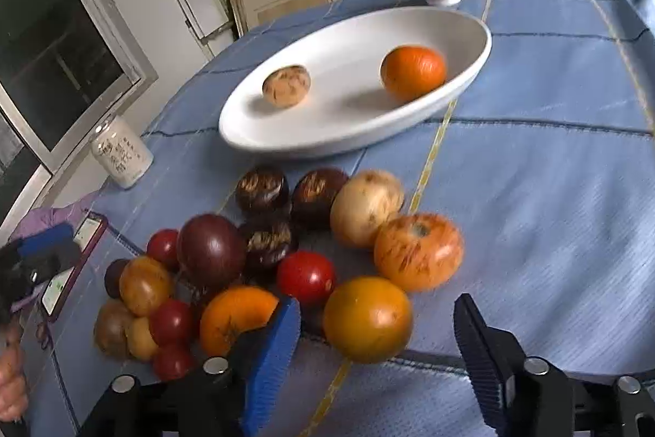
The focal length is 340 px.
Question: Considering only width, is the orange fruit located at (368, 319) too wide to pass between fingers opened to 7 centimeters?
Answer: no

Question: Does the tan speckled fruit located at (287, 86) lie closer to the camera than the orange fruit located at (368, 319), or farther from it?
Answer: farther

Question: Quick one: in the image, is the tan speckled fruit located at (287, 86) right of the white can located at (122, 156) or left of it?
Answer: right

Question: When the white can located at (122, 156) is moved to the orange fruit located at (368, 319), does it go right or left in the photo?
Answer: right

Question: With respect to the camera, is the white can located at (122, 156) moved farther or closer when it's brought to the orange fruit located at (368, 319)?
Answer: closer

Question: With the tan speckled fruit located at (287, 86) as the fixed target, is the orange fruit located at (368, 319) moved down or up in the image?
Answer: up

